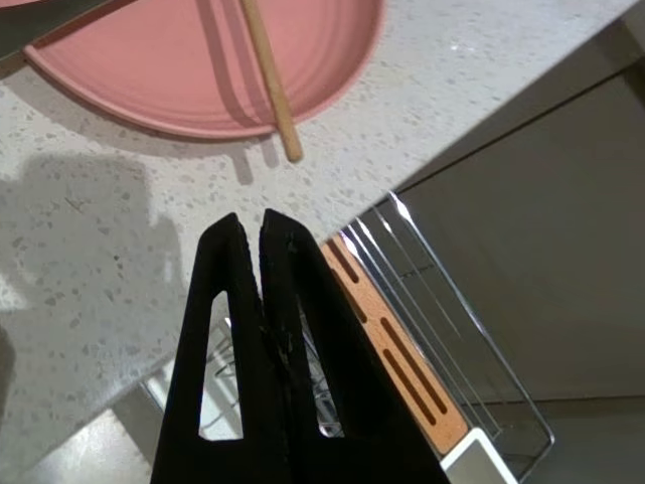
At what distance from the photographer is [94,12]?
252mm

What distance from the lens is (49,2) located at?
0.765ft

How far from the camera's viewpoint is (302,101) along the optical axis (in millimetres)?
285

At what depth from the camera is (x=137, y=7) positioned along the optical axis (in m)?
0.27

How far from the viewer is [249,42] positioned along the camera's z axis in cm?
28.7

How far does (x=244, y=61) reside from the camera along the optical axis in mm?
283

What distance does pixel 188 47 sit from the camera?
0.893 feet

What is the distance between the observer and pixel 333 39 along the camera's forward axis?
0.30m

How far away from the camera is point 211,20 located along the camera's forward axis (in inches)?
11.11

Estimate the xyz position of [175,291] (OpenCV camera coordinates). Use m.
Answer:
(-0.057, 0.019, 0.246)

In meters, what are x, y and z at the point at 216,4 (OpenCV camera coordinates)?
(-0.048, -0.104, 0.286)
